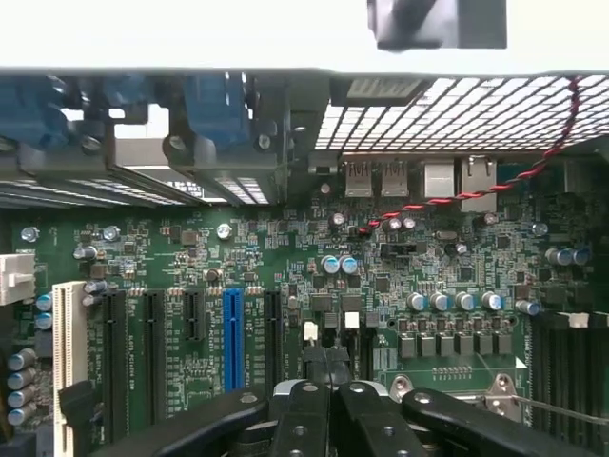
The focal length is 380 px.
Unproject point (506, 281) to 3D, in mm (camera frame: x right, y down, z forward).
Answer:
(111, 26, 203)

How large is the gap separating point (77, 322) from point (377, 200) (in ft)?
0.538

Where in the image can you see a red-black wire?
(458,198)

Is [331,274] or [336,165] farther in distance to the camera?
[331,274]

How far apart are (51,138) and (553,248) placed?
0.753ft

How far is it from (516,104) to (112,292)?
0.614ft

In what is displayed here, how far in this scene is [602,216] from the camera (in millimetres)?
206

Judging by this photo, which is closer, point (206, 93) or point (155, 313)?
point (206, 93)

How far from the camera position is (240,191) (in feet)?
0.445

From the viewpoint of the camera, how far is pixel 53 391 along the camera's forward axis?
0.193 meters

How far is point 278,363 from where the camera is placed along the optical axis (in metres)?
0.193

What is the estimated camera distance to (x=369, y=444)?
73 millimetres

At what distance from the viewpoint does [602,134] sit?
14.3 cm

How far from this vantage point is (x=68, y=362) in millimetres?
179

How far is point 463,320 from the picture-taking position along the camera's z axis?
0.201 metres

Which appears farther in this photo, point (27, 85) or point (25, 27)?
point (27, 85)

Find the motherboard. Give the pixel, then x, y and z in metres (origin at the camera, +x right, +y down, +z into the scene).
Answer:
[285,256], at (-0.009, 0.012, 0.198)

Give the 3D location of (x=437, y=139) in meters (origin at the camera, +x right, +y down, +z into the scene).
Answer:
(0.053, -0.037, 0.147)

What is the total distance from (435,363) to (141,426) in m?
0.159
